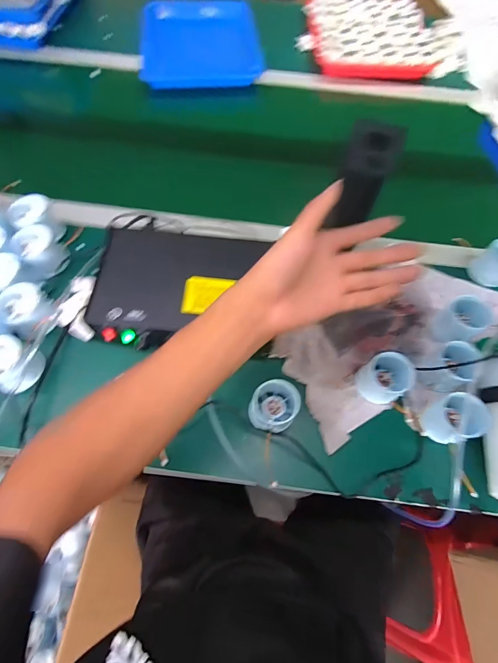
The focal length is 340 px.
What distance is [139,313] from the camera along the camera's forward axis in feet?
1.37

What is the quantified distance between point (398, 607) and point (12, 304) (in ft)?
3.27

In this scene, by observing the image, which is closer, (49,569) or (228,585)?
(228,585)

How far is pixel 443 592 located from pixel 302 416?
0.52m

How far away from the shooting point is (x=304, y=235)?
0.27m

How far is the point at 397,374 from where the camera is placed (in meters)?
0.42

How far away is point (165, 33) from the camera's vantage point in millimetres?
769

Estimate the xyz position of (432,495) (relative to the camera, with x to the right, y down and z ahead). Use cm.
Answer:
(21.3, 19.1, 39.5)

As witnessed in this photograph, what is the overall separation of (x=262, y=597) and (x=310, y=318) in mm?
319

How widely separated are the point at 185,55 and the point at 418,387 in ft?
2.76

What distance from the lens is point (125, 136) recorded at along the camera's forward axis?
44.23 inches

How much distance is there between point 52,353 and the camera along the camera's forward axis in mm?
445

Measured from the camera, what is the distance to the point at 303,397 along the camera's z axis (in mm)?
432

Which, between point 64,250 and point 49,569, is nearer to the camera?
point 64,250

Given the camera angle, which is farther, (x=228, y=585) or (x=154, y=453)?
(x=228, y=585)

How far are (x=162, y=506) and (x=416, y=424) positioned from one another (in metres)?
0.39

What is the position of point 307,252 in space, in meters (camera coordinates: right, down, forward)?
(0.048, -0.065, 0.280)

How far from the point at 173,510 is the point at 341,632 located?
26.2 centimetres

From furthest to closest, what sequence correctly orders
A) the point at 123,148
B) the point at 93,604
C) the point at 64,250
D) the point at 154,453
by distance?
1. the point at 123,148
2. the point at 93,604
3. the point at 64,250
4. the point at 154,453

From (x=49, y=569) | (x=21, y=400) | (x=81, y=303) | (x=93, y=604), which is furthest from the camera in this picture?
(x=49, y=569)

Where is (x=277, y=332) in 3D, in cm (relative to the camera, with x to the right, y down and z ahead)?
(2.4, 0.1, 28.8)

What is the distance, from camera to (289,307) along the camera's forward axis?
285mm

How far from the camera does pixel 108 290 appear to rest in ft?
1.45
